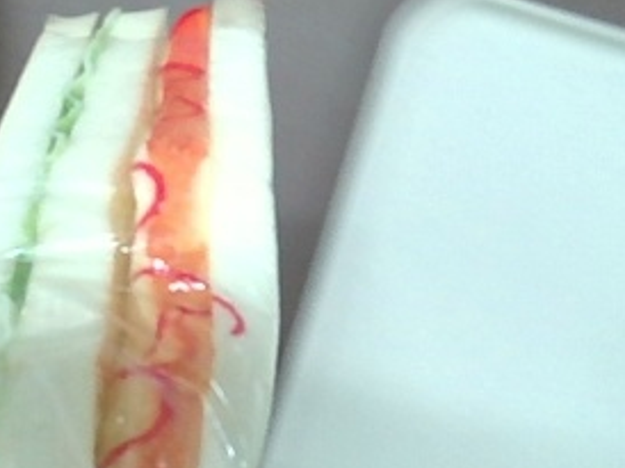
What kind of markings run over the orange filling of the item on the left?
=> thin, curly red lines
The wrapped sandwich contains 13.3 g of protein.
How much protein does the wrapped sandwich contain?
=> The wrapped sandwich contains 13.3 g of protein.
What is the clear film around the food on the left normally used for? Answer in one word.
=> Packaging
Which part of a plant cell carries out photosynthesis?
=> the chloroplast
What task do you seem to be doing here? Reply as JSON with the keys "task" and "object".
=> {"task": "handling packaged food beside a tray", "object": "sandwich"}
Let me know the depth of the tray at (612, 364).
=> ~43.7 cm.
